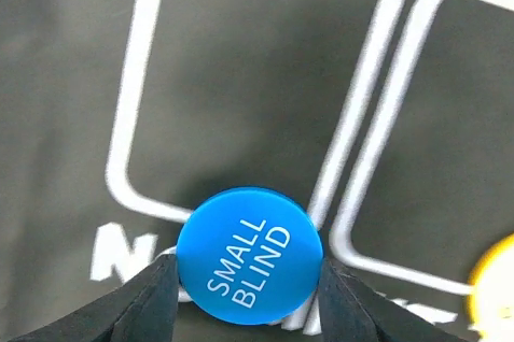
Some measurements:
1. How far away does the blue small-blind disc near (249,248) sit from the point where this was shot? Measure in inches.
Maybe 5.4 in.
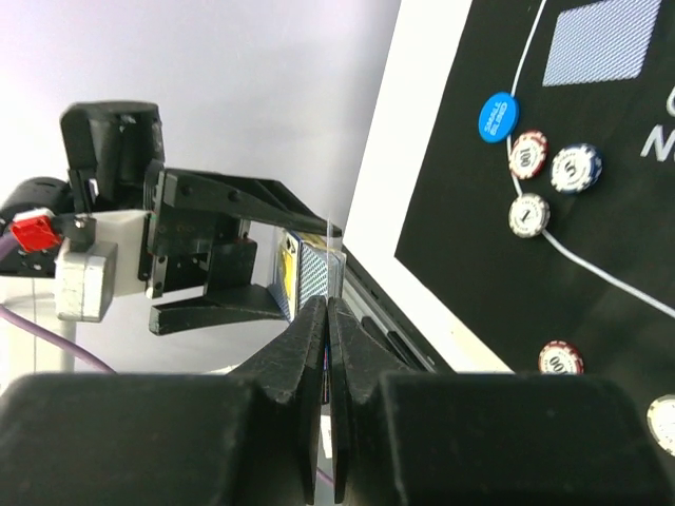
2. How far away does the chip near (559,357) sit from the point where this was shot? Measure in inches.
Maybe 14.1 in.
